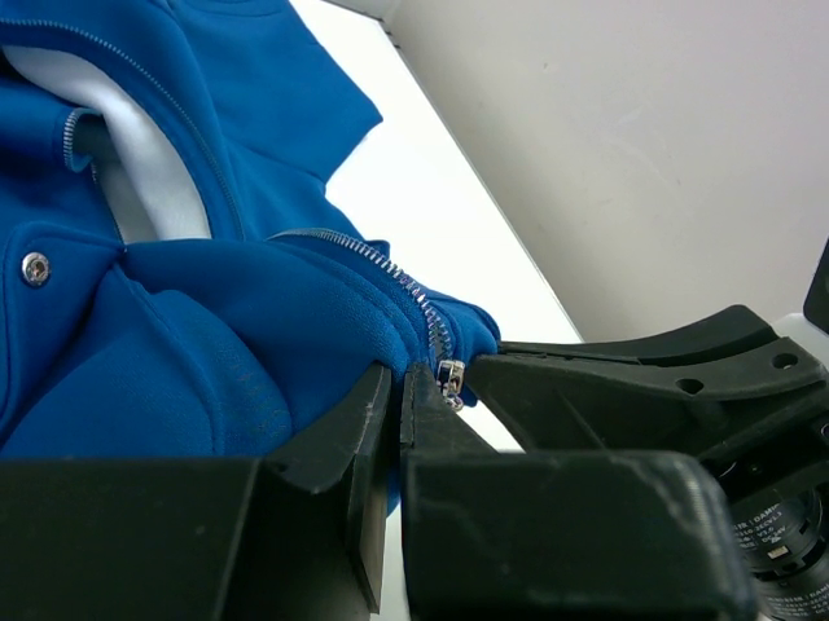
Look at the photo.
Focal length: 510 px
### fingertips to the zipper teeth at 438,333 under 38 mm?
Yes

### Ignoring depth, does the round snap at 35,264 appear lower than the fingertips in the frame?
No

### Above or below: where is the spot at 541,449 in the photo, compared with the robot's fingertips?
Below

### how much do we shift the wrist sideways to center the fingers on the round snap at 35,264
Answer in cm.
10.8 cm left

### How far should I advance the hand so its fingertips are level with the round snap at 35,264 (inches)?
1.0 in

